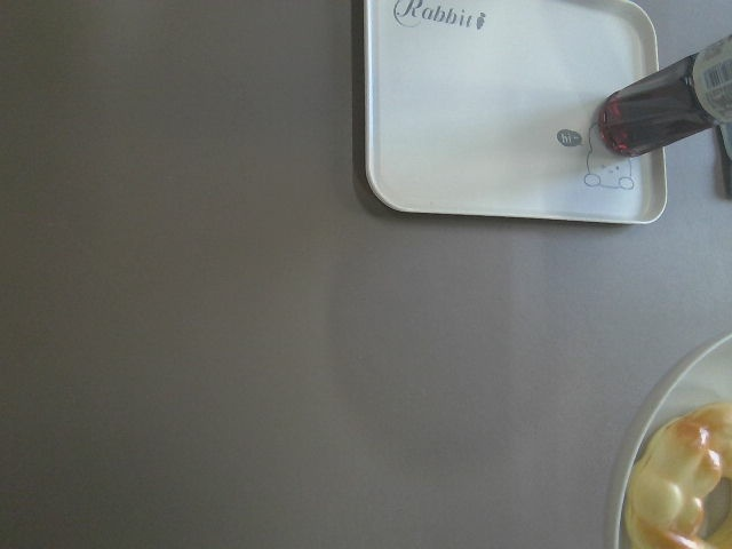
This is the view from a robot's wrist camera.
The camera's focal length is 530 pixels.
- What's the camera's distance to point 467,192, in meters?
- 0.437 meters
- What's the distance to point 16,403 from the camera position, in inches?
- 12.4 inches
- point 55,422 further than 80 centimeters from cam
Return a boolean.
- false
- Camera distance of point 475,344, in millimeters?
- 430 millimeters
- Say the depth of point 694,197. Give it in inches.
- 21.0 inches
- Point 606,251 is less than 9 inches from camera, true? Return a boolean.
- false
